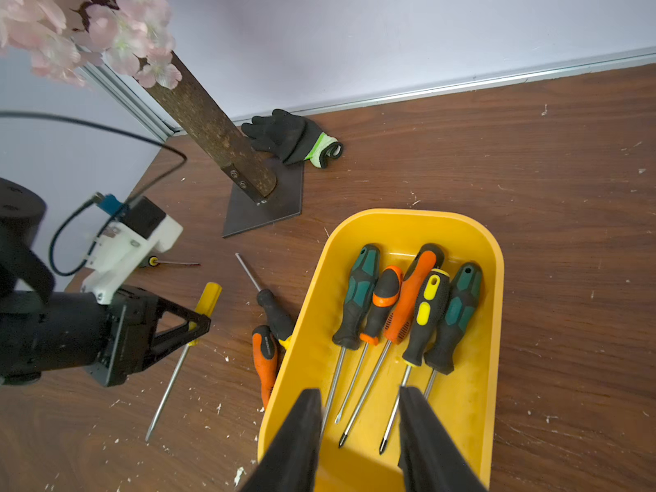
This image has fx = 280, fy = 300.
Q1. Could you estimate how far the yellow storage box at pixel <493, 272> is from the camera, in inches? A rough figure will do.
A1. 9 in, roughly.

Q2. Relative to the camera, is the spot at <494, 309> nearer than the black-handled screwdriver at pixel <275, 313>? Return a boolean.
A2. True

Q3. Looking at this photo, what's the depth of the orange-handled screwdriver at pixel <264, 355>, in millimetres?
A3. 309 mm.

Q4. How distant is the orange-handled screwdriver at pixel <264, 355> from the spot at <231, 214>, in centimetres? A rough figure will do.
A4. Estimated: 27 cm.

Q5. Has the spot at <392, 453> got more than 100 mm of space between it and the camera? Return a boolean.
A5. True

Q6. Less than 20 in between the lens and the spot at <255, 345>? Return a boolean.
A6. True

